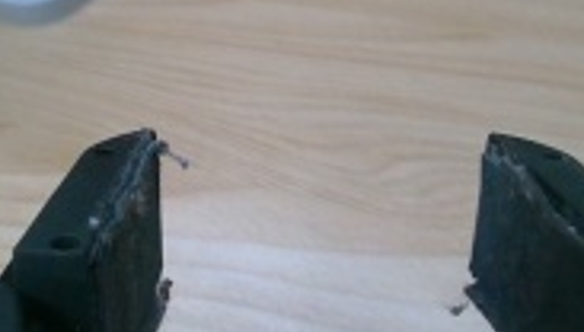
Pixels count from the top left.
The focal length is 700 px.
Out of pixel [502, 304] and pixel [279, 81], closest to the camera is pixel [502, 304].
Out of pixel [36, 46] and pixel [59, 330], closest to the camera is pixel [59, 330].
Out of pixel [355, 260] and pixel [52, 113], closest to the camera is pixel [355, 260].
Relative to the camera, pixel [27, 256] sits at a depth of 6.9 cm.
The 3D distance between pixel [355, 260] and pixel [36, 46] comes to 17.9 cm.
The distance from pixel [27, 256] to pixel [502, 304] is 6.1 cm.
